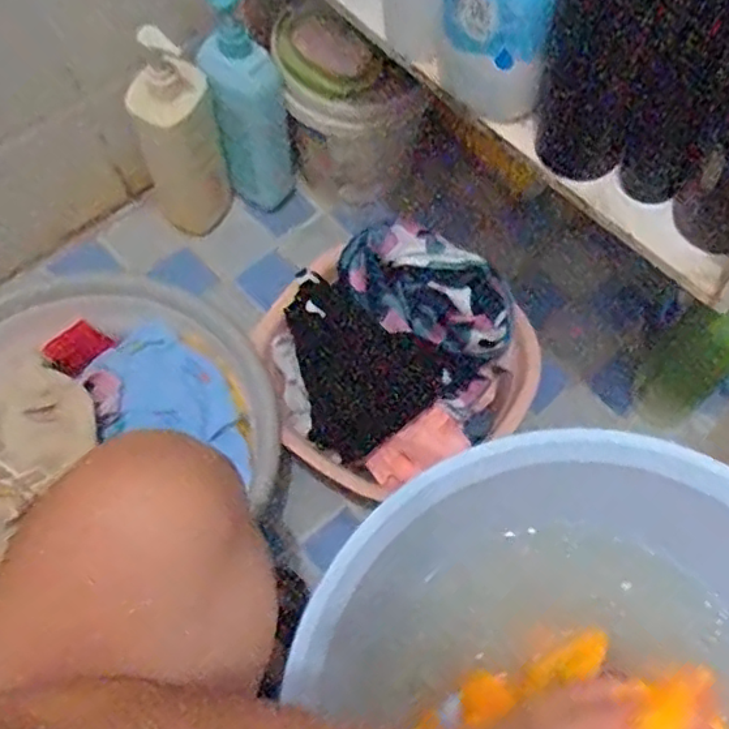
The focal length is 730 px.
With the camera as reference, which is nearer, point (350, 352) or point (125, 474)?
point (125, 474)

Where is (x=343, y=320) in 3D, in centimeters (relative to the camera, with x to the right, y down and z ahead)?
(-1.9, -4.2, 76.3)

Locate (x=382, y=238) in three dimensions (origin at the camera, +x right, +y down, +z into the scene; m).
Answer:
(0.020, -0.120, 0.739)

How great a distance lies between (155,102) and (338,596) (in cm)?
59.2

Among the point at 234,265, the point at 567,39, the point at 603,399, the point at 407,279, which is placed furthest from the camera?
the point at 234,265

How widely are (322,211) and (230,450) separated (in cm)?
36.7

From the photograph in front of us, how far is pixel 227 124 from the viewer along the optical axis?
2.923 ft

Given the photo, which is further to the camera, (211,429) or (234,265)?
(234,265)

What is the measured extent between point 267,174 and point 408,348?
1.101 ft

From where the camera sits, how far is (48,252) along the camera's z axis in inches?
37.70

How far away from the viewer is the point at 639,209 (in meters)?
0.567

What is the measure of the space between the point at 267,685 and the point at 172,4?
666 mm

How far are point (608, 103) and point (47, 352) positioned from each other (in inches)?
23.03

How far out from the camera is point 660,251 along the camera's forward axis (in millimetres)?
550

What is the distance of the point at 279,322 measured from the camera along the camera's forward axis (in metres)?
0.799

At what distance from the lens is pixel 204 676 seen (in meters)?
0.392

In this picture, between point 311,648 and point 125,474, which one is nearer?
point 125,474

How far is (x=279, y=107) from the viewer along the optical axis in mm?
894

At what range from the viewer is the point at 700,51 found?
0.521 meters

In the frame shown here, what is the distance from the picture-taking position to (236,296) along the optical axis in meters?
0.964

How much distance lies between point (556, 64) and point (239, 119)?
0.440 metres

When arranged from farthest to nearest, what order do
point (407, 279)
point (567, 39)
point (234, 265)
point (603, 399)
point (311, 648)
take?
1. point (234, 265)
2. point (603, 399)
3. point (407, 279)
4. point (567, 39)
5. point (311, 648)

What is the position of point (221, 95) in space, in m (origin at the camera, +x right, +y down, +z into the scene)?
(-0.153, -0.288, 0.867)
